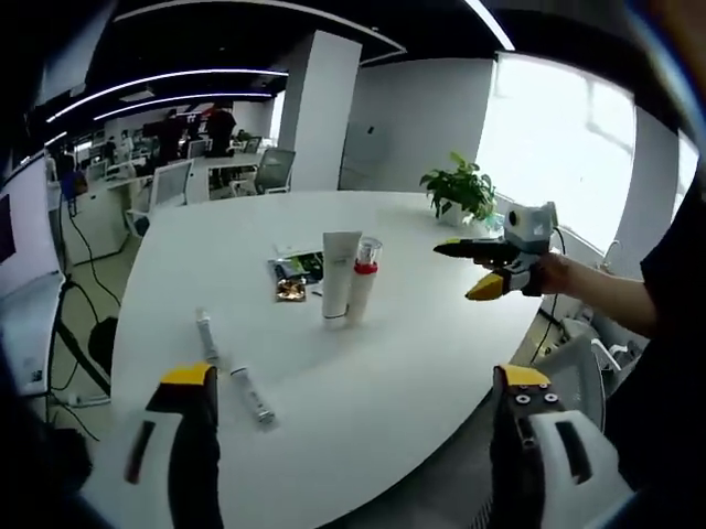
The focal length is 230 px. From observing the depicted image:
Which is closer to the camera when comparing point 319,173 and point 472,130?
point 472,130

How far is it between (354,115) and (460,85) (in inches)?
78.50

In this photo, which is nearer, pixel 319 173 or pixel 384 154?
pixel 319 173

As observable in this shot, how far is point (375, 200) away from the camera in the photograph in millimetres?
1276

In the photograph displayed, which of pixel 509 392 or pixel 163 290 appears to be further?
pixel 163 290

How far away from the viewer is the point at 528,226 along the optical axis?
9.82 inches

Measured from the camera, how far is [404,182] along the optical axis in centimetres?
304.4

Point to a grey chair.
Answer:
(585, 364)

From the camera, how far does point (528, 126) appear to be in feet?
5.249

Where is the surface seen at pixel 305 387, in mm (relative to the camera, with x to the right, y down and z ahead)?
(-77, 181, 304)

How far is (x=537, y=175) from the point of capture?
1.714m

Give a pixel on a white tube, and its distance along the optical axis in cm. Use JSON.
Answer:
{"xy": [339, 277], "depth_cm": 35.7}

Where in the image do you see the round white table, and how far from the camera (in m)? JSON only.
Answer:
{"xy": [363, 375], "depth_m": 0.340}

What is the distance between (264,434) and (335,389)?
0.420 feet

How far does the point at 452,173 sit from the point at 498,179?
1.595 m

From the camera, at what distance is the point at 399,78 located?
2584 millimetres

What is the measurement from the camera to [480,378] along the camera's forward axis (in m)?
0.348

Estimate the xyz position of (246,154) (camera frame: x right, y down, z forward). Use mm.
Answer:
(-1594, -1584, 2813)

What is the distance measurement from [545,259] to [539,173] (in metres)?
2.324

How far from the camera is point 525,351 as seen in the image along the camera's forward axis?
1.424 meters

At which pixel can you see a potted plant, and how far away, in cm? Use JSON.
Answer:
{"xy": [461, 191], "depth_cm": 97.9}
